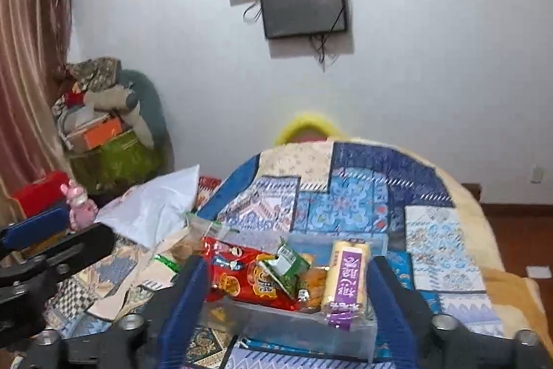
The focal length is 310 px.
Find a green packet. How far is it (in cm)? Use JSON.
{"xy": [287, 266], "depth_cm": 34.4}
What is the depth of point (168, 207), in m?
1.012
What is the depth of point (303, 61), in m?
1.390
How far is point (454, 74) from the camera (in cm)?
119.0
